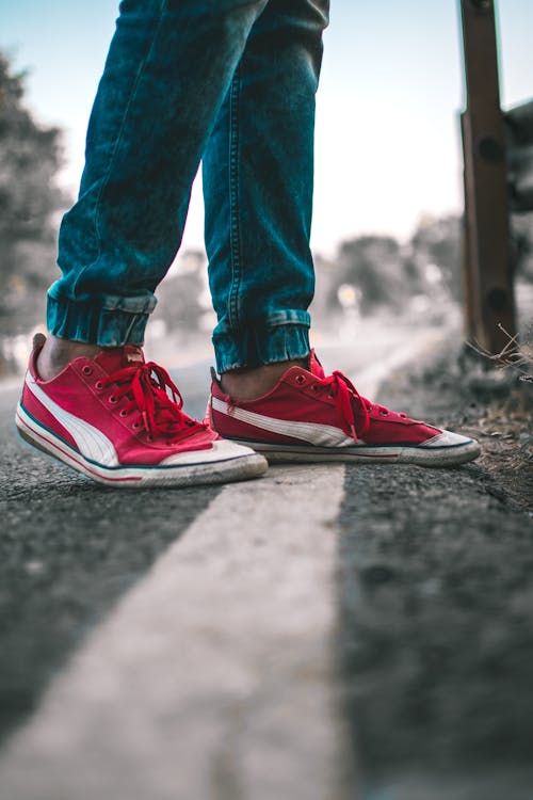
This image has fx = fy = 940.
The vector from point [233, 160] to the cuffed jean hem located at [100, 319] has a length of 0.243 m.
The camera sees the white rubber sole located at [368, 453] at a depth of 0.978 m.
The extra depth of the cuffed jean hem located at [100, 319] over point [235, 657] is 0.314 m.
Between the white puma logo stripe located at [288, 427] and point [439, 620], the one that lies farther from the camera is the white puma logo stripe located at [288, 427].
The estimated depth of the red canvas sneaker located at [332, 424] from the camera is 0.989 m.
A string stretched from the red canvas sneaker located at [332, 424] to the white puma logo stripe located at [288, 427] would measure 0.046 m.
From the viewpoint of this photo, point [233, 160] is 1.001 m away.
